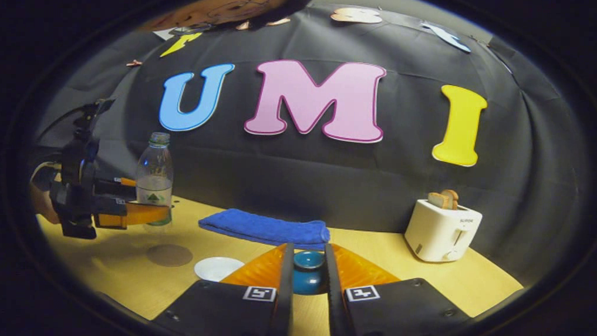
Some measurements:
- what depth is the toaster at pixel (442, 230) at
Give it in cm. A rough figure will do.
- From the viewpoint of this photo, the toaster at pixel (442, 230) is 25 cm away.
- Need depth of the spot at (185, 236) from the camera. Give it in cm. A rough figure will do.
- The spot at (185, 236) sits 33 cm from the camera.
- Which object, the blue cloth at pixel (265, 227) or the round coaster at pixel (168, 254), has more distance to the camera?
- When the blue cloth at pixel (265, 227) and the round coaster at pixel (168, 254) are compared by camera distance, the farther is the blue cloth.
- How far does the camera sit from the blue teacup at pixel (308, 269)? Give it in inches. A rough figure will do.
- The depth of the blue teacup at pixel (308, 269) is 4 in.
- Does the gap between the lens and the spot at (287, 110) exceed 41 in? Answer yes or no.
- No.
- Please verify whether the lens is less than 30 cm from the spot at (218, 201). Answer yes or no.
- No.
